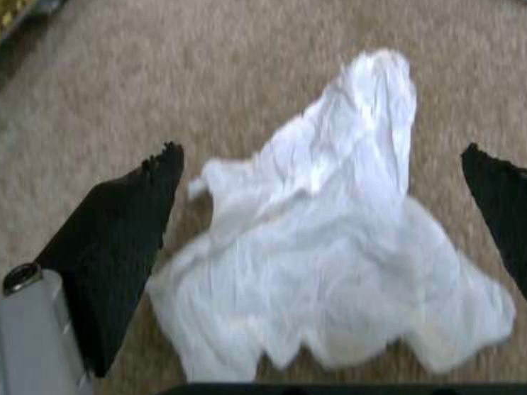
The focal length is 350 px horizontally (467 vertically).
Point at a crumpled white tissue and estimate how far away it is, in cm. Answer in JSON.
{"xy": [331, 230], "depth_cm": 12.6}
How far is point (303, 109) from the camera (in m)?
0.17
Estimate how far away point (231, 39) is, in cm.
18.4
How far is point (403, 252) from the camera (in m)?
0.13
